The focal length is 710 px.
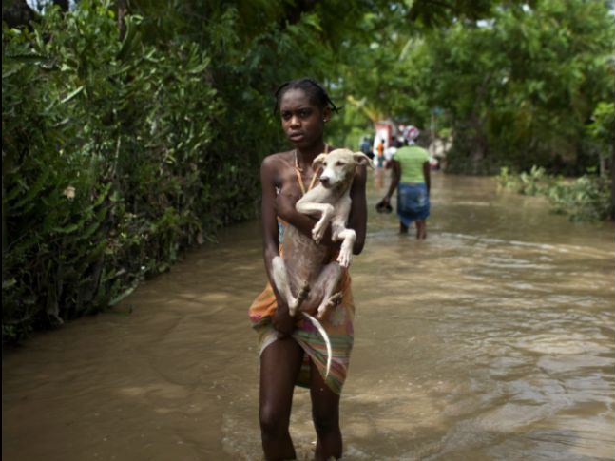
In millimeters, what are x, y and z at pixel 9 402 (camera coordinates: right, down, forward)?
(-1817, 1051, 4355)

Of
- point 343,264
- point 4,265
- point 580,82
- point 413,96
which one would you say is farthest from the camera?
point 413,96

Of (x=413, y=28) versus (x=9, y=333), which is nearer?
(x=9, y=333)

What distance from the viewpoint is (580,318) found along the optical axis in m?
6.58

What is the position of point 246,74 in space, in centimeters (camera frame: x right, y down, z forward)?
(-95, -245, 1118)

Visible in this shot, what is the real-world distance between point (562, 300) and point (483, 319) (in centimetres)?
129

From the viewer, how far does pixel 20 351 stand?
533cm

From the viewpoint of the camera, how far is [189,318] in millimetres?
6432

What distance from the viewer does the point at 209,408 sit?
4.34 m

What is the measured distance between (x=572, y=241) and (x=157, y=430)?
9.38m

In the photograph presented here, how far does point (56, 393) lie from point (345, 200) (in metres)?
2.56

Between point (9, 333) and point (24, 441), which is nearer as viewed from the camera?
point (24, 441)

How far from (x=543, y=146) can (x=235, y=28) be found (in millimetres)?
25342

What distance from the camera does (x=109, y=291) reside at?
21.5 feet

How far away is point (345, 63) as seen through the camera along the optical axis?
18545mm

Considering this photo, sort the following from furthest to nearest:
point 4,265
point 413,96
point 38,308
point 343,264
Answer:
point 413,96
point 38,308
point 4,265
point 343,264

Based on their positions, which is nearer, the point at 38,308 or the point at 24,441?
the point at 24,441

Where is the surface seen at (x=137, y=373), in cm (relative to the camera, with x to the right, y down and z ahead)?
(-118, 99, 496)

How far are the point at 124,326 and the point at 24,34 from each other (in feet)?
8.54

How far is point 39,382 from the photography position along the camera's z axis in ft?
15.5

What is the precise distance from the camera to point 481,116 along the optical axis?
1316 inches

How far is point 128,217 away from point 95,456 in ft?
11.8

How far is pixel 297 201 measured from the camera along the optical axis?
3133 millimetres
